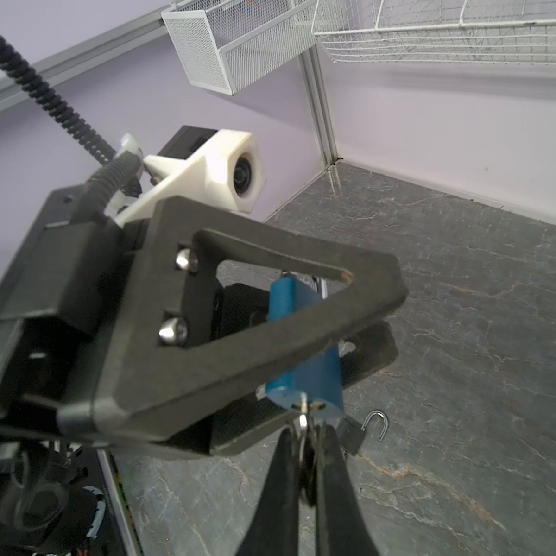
tool-frame move to the small metal key at [302, 423] - right: 1mm; up: 7mm; forward: 2mm
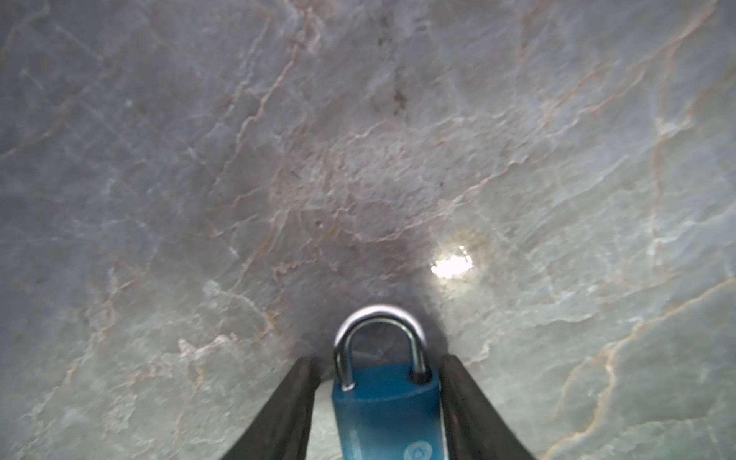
tool-frame move to the silver shackle at [378, 318] - right: 3mm; up: 20mm; forward: 6mm
